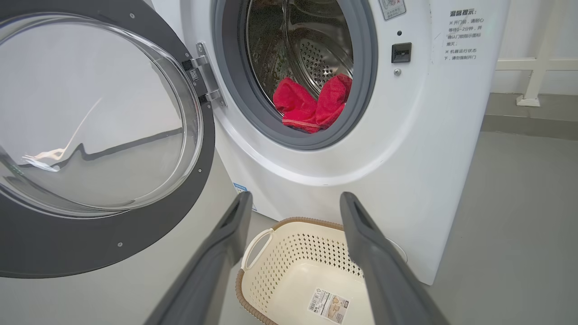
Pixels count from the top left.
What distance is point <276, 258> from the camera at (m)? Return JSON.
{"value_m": 0.567}
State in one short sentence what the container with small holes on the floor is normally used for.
It is normally used for holding or carrying things such as laundry.
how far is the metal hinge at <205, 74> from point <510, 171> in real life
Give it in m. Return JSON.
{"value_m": 0.992}
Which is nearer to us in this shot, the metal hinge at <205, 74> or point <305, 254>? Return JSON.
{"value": "metal hinge at <205, 74>"}
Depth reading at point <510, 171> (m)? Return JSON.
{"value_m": 0.724}
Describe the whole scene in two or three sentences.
A white front-loading washing machine stands with its round door swung open to the left, and a red cloth item lies in its metal drum. A cream basket with a brown rim sits on the floor in front of it. Two dark gripper fingers reach in from the bottom of the view.
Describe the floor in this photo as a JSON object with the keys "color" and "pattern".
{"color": "grey", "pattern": "plain"}
